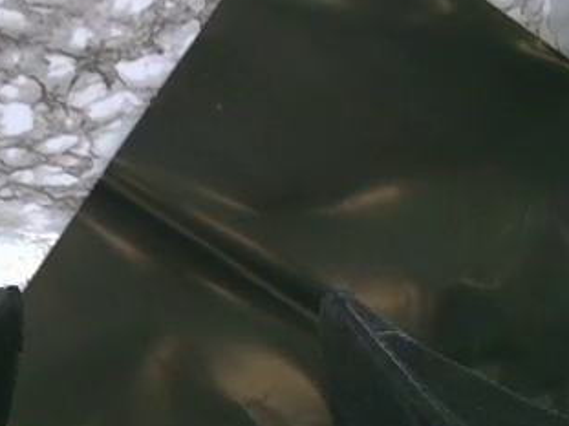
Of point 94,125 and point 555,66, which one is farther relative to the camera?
point 555,66

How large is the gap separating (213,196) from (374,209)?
0.11 m

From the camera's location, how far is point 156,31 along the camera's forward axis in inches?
18.48

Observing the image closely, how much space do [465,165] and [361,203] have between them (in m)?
0.09

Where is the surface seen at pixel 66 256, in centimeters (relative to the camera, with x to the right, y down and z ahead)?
(-13.5, 2.7, 43.2)

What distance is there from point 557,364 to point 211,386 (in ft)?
0.80

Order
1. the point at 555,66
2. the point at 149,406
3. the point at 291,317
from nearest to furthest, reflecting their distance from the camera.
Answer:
1. the point at 149,406
2. the point at 291,317
3. the point at 555,66

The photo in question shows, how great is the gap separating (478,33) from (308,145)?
0.521 ft

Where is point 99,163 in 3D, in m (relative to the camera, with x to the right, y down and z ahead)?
(-0.118, -0.031, 0.446)

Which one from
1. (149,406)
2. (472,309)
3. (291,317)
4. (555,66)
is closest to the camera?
(149,406)

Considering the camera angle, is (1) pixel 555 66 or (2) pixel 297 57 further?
(1) pixel 555 66

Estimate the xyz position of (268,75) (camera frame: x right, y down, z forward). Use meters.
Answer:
(-0.012, -0.093, 0.486)

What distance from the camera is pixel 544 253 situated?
53.0 centimetres

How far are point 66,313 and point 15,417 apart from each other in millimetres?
68

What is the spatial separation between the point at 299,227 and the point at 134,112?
0.431 feet

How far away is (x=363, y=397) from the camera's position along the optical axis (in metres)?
0.12

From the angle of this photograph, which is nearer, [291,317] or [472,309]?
[291,317]

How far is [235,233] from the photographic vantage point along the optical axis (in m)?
0.46

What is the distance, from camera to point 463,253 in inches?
20.11

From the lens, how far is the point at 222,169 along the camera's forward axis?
1.534ft

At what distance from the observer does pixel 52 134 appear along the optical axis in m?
0.44

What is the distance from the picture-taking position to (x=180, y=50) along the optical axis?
0.47 meters

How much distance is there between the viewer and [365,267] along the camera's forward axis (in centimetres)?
48.7
